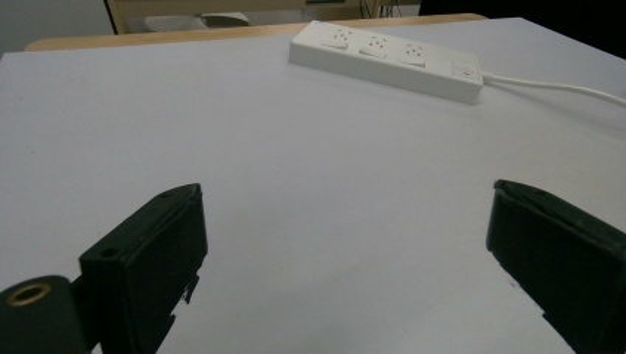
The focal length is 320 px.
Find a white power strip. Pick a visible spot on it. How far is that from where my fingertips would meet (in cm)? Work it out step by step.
Where the fingertips would meet: pixel (340, 198), depth ~ 11.4 cm
White power strip: pixel (428, 70), depth ~ 34.0 cm
Ahead = object depth - fingertip depth = 34.0 - 11.4 = 22.6 cm
Right of the fingertips ~ 11.3 cm
Down from the fingertips ~ -12.2 cm
Distance = sqrt(ahead**2 + right**2 + down**2) = sqrt(22.6**2 + 11.3**2 + (-12.2)**2) = 28.1 cm
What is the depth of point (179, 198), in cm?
8.1
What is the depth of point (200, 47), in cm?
38.4
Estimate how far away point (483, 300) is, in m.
0.18
